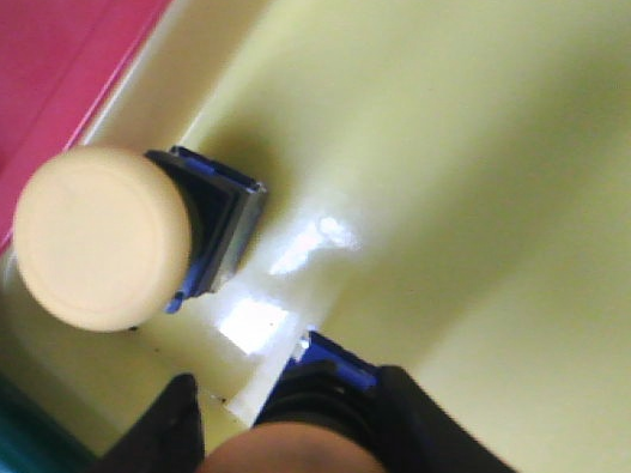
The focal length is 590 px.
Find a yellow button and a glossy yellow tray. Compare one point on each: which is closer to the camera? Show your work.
Yellow button: pixel (101, 217), depth: about 12.1 cm
Glossy yellow tray: pixel (457, 144), depth: about 18.0 cm
Compare the depths: 12.1 < 18.0
Closer to the camera: yellow button
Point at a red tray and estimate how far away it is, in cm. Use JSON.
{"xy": [18, 61], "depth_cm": 20.2}
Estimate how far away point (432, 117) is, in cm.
18.1
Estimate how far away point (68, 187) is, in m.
0.12
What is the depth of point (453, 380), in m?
0.19
